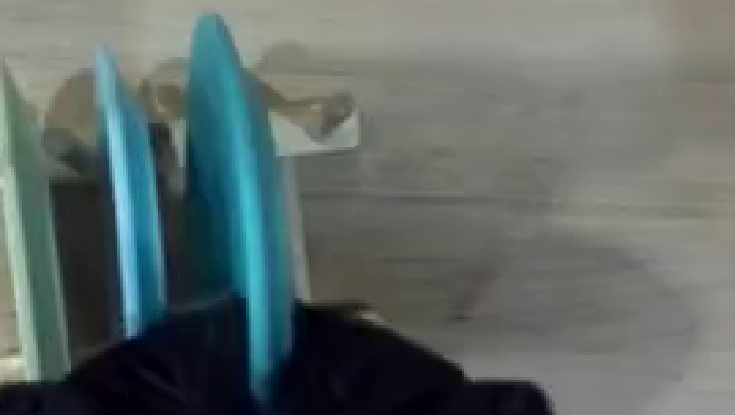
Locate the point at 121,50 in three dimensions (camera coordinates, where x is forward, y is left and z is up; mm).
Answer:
(321, 80, 51)

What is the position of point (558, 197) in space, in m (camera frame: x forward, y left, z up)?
(0.343, -0.063, 0.003)

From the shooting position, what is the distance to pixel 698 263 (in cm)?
35.0

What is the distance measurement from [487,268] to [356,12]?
96 millimetres

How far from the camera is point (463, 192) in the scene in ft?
1.109

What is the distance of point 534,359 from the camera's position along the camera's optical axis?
0.341m

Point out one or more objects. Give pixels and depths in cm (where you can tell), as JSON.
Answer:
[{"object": "turquoise plate", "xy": [225, 156]}, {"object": "rack", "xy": [312, 121], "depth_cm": 31.7}]

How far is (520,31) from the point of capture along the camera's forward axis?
0.343 meters

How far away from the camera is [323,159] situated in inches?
13.00

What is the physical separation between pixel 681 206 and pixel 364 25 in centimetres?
12.3

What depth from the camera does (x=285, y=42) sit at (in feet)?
1.082

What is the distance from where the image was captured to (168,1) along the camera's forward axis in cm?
32.4

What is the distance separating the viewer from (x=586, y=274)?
0.344m
